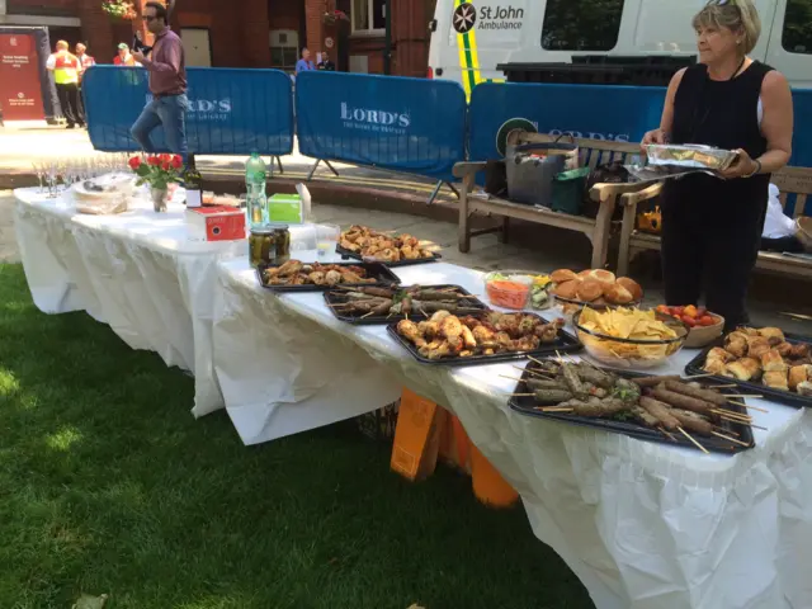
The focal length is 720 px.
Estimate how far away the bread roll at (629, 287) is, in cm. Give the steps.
Edges: (619, 277), (640, 300)
Physical size: about 11.3 cm
Size in the image = sqrt((640 - 619)^2 + (300 - 277)^2) = 31 px
Depth = focal length * physical size / size in the image = 720 * 11.3 / 31 = 262.5 cm
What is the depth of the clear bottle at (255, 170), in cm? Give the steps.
Edges: (252, 152), (252, 192)
Physical size: about 20.9 cm
Size in the image = 192 - 152 = 40 px
Depth = focal length * physical size / size in the image = 720 * 20.9 / 40 = 376.2 cm
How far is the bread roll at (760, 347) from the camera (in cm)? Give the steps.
Edges: (748, 348), (770, 348)
Physical size: about 6.5 cm
Size in the image = 770 - 748 = 22 px
Depth = focal length * physical size / size in the image = 720 * 6.5 / 22 = 212.7 cm
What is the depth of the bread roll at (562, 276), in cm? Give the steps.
Edges: (550, 279), (576, 273)
Physical size: about 10.0 cm
Size in the image = sqrt((576 - 550)^2 + (279 - 273)^2) = 27 px
Depth = focal length * physical size / size in the image = 720 * 10.0 / 27 = 266.7 cm
